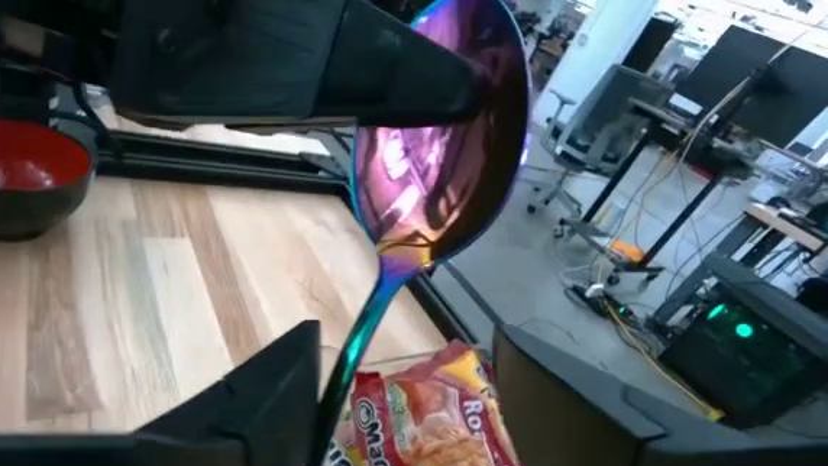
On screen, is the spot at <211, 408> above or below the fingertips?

below

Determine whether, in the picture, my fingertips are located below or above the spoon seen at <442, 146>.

below

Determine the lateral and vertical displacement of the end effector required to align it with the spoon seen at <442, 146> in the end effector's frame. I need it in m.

right 0.009, up 0.042

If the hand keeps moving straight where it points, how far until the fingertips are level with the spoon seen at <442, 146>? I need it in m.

0.024

